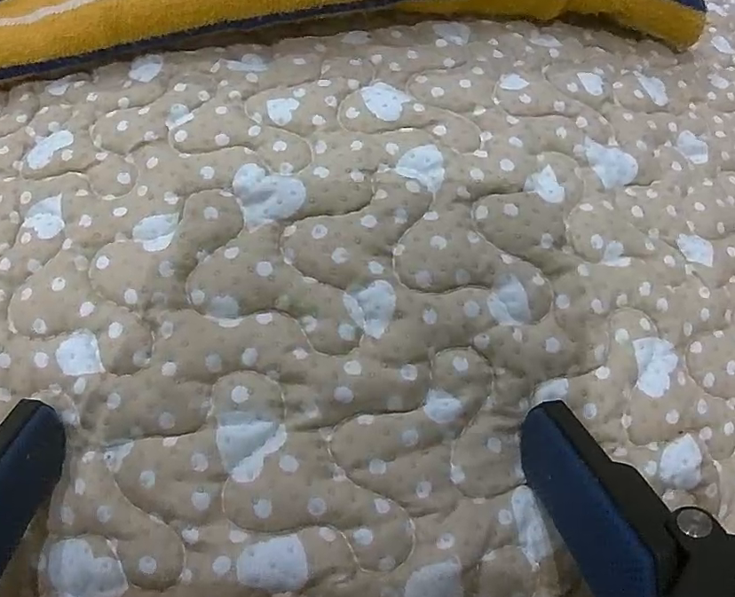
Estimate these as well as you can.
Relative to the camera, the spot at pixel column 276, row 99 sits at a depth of 14.1 centimetres.
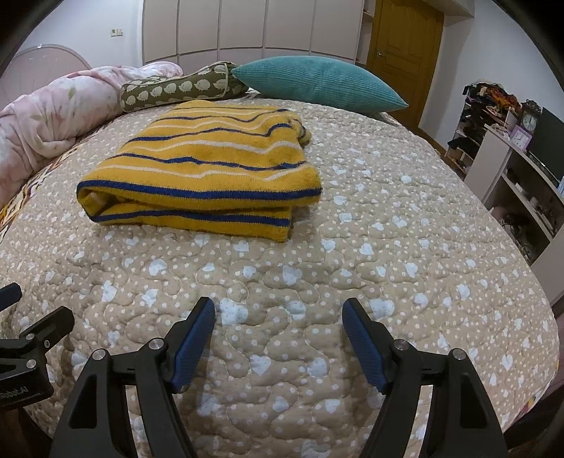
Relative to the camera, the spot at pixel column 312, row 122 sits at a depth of 37.5 centimetres.
